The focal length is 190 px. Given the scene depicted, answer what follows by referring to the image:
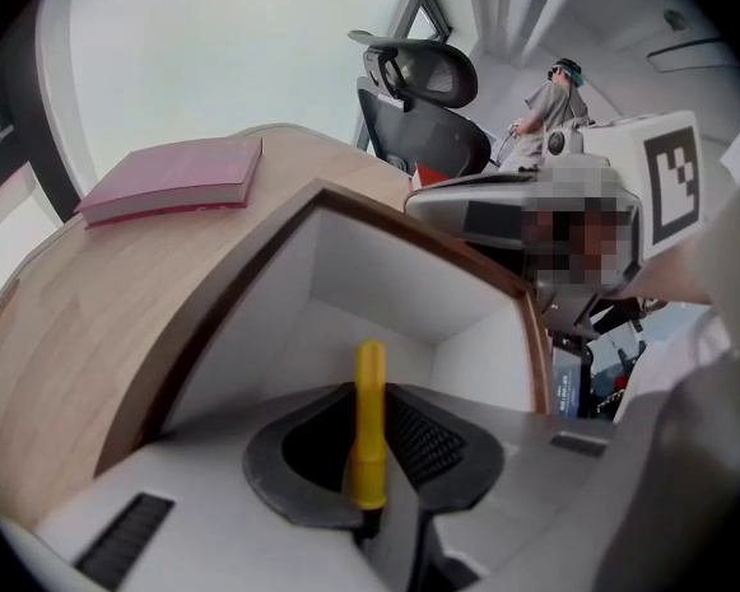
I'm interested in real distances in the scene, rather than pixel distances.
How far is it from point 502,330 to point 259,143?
1.174 feet

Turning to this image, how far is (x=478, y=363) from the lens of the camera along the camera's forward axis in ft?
0.331

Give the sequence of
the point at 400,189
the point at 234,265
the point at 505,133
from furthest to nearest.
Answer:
the point at 505,133 > the point at 400,189 > the point at 234,265

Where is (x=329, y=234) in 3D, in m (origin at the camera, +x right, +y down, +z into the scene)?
(-0.020, -0.030, 0.091)

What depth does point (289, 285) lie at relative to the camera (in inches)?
3.49

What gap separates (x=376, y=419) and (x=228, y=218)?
8.79 inches

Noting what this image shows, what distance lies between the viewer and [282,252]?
0.213 ft

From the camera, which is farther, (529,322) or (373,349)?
(373,349)

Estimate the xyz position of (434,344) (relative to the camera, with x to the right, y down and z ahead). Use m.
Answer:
(0.054, 0.041, 0.155)

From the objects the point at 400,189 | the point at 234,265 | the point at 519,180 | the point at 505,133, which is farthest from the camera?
the point at 505,133

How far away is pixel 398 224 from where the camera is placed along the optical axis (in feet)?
0.260

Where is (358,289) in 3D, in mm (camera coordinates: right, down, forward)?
(-7, -4, 123)

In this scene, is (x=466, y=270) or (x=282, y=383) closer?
(x=466, y=270)

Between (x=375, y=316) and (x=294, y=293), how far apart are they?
6.4cm

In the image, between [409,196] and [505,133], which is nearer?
[409,196]

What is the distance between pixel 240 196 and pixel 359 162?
249mm

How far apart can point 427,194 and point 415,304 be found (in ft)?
0.229

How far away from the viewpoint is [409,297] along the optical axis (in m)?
0.116

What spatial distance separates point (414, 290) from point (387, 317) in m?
0.039

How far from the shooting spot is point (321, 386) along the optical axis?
0.385 feet

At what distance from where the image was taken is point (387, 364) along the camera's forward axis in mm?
140

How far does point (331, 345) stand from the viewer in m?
0.134

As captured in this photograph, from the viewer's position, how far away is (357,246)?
0.306ft
